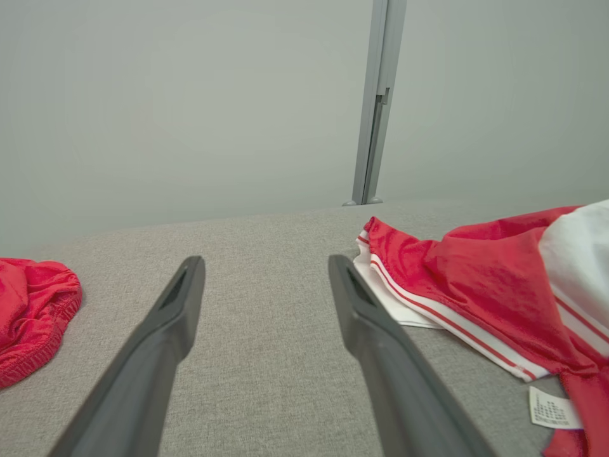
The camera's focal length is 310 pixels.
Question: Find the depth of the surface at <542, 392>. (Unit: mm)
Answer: 221

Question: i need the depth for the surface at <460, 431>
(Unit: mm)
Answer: 54

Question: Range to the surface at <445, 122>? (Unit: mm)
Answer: 782

